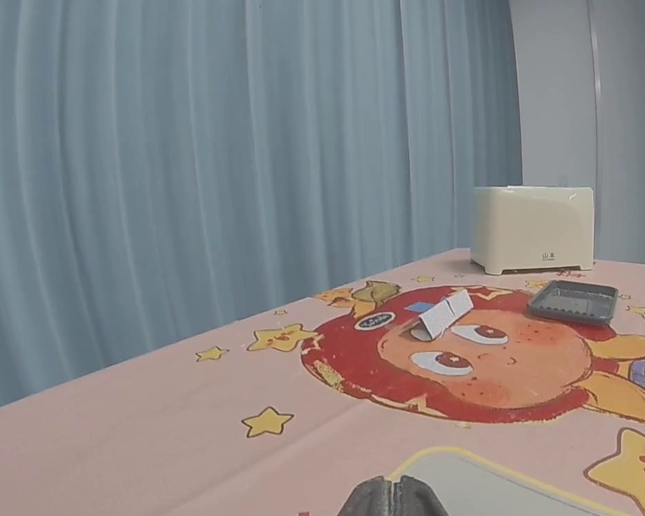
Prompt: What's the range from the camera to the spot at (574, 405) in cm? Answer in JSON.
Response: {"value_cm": 20.9}

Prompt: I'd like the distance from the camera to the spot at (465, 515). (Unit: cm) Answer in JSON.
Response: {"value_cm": 13.9}

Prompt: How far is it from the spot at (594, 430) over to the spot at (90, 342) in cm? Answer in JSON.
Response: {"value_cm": 98.0}

